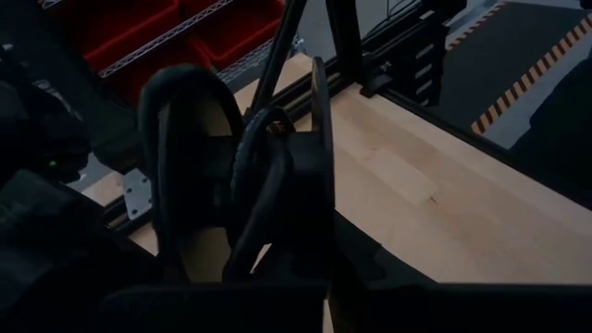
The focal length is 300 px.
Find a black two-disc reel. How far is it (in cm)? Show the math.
Pixel: (239, 171)
Edge pixels: (148, 175), (333, 166)
Size in the image = √((333 − 148)² + (175 − 166)²) = 185 px
True size ≈ 5.8 cm
Depth = focal length × true size / size in the image = 300 × 5.8 / 185 = 9.4 cm
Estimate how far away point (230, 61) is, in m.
1.797
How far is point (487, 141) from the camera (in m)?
0.384
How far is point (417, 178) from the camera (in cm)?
38.2
